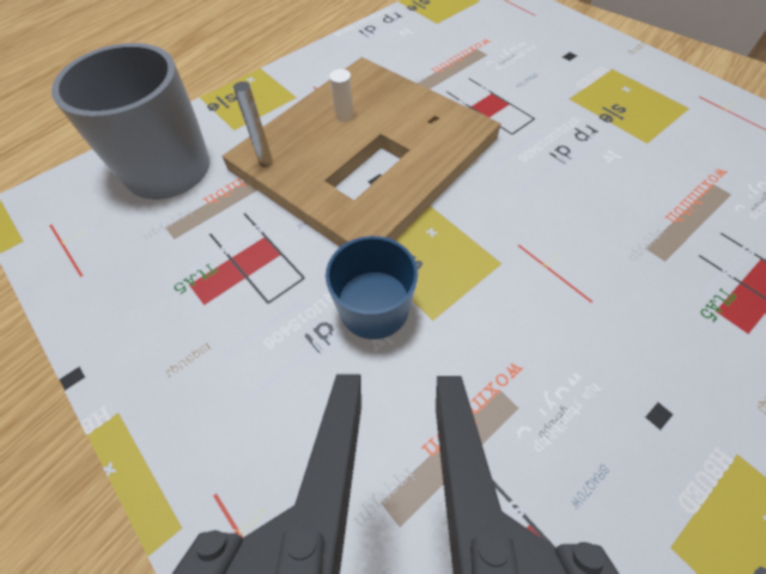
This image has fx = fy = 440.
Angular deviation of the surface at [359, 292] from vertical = 90°
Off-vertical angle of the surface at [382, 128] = 89°
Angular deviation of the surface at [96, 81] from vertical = 1°
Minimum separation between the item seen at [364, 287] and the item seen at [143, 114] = 4.8 inches
